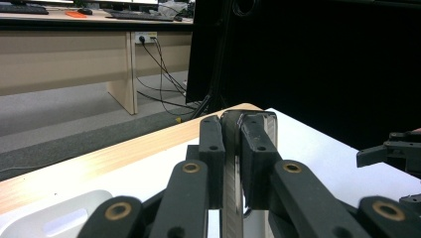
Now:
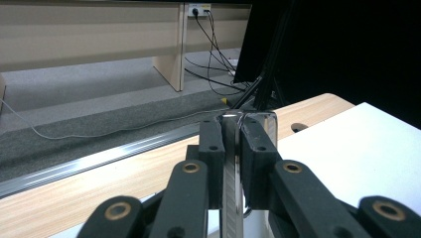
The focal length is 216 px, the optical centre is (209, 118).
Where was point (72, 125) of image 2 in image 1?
[14, 157]
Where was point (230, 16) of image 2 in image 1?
[177, 42]
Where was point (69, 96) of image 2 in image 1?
[11, 127]
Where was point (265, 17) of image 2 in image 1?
[205, 42]
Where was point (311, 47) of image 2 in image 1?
[246, 66]
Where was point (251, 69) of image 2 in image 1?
[200, 89]
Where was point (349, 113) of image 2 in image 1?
hidden
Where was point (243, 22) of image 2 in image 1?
[188, 47]
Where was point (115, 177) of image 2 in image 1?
[23, 186]
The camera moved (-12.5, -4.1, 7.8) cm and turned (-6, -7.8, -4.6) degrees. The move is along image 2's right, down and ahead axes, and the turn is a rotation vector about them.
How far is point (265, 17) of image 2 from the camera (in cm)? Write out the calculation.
In image 1: (205, 42)
Lens distortion: small
Without the rotation = (205, 42) rotated by (6, 7.8, 4.6) degrees = (242, 16)
Disparity in x = 242 − 265 = -23 px
Pixels from centre = 242 − 209 = 33 px
Depth = (focal length × move right − pixels from centre × move ahead) / disparity = (216 × (-12.5) − 33 × 7.8) / (-23) = (-2700 − 257.4) / (-23) = -2957.4 / (-23) = 128.6 cm
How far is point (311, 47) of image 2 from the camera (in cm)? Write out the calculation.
In image 1: (246, 66)
Lens distortion: small
Without the rotation = (246, 66) rotated by (6, 7.8, 4.6) degrees = (284, 44)
Disparity in x = 284 − 311 = -27 px
Pixels from centre = 284 − 209 = 75 px
Depth = (focal length × move right − pixels from centre × move ahead) / disparity = (216 × (-12.5) − 75 × 7.8) / (-27) = (-2700 − 585) / (-27) = -3285 / (-27) = 121.7 cm
